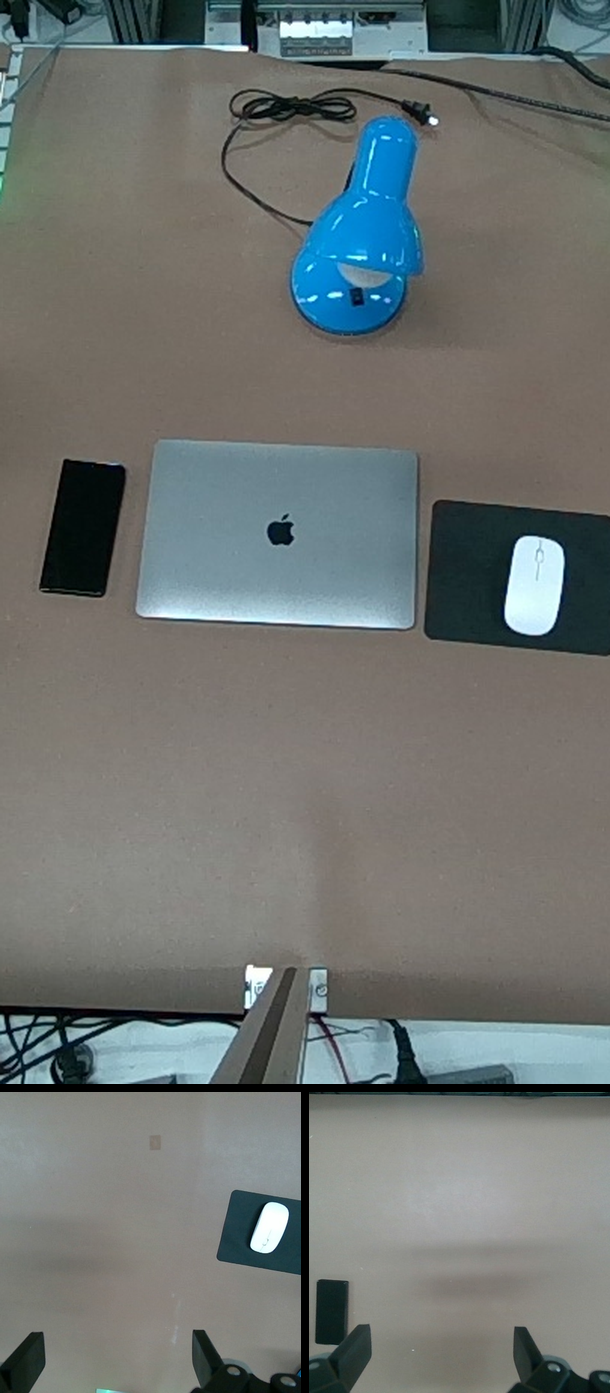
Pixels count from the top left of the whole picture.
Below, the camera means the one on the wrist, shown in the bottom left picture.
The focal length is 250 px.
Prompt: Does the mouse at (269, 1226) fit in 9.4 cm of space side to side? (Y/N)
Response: Y.

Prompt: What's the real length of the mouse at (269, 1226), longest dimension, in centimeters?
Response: Roughly 11.0 cm.

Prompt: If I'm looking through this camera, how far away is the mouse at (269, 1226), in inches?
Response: Roughly 20.7 in.

